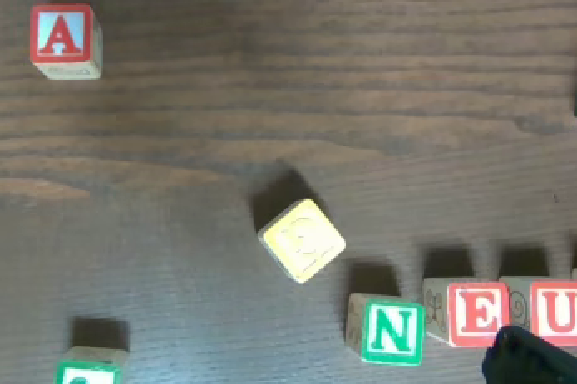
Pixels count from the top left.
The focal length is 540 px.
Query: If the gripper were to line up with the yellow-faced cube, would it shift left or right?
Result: Right
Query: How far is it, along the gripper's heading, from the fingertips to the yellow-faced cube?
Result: 5.8 in
